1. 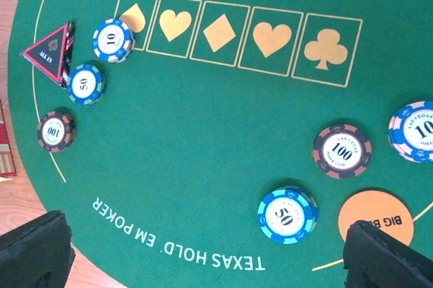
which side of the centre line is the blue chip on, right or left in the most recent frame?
right
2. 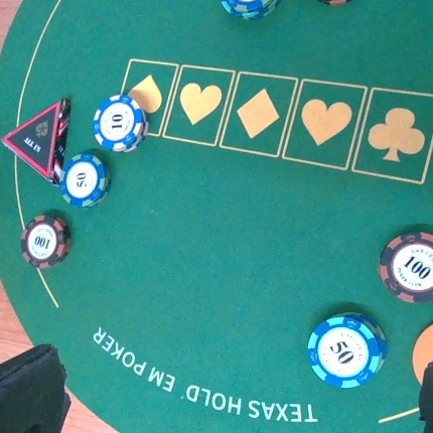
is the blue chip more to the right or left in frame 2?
right
